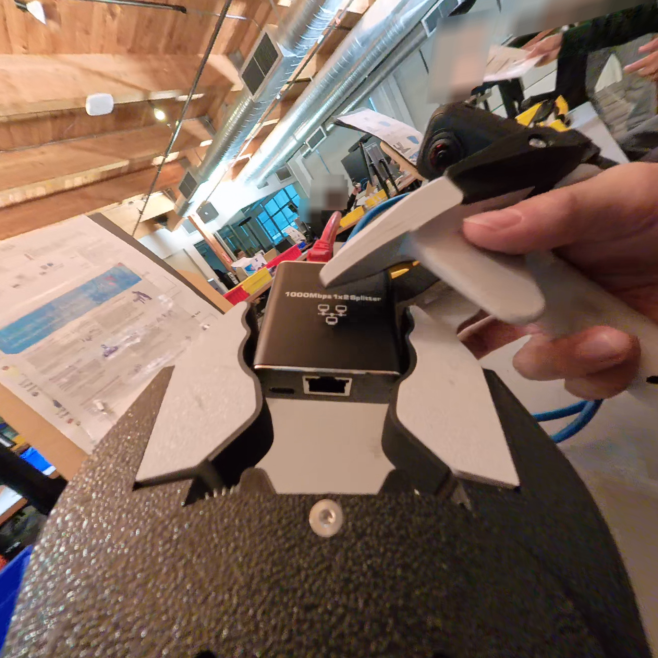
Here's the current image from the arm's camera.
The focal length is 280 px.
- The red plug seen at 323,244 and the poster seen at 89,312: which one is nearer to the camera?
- the red plug
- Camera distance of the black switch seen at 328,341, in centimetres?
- 10.1 centimetres
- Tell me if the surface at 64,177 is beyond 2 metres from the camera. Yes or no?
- yes
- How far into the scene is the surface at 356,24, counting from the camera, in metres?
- 4.283 metres
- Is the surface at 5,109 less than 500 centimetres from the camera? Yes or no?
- yes
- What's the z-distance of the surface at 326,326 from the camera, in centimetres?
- 10.5 centimetres
